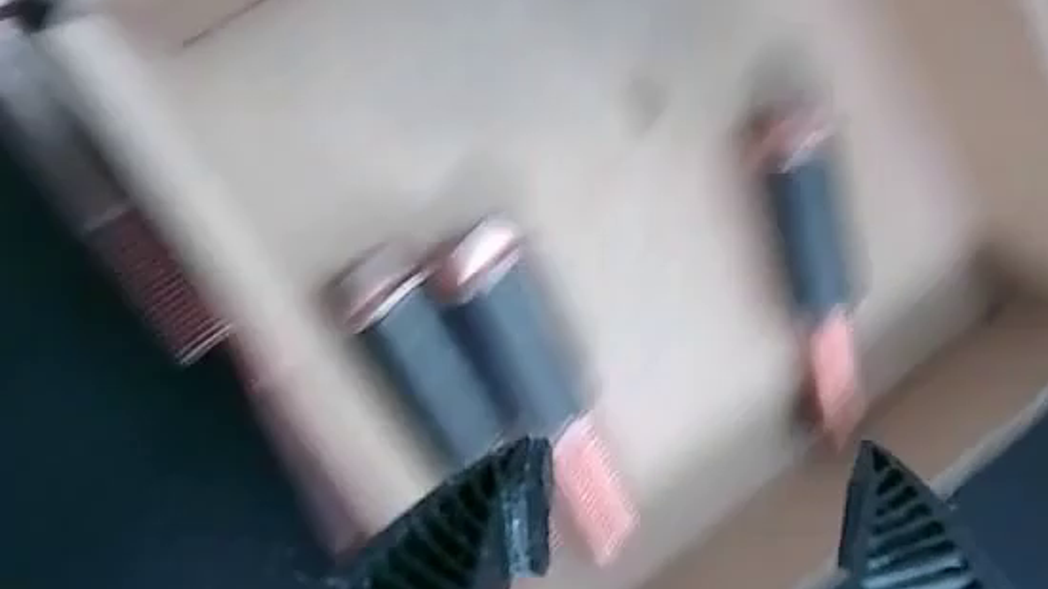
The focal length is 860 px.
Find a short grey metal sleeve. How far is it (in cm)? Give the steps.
Position in the image: (425, 363)
Opposite edges: (404, 402), (468, 359)
Apparent size = sqrt((468 - 404)^2 + (402 - 359)^2) = 77 px
Actual size: about 1.6 cm
Depth = focal length * actual size / apparent size = 860 * 1.6 / 77 = 17.9 cm
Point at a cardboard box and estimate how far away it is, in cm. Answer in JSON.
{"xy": [302, 56], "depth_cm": 17.6}
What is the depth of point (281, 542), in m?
0.187
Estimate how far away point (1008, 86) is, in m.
0.195
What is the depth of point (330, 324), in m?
0.182
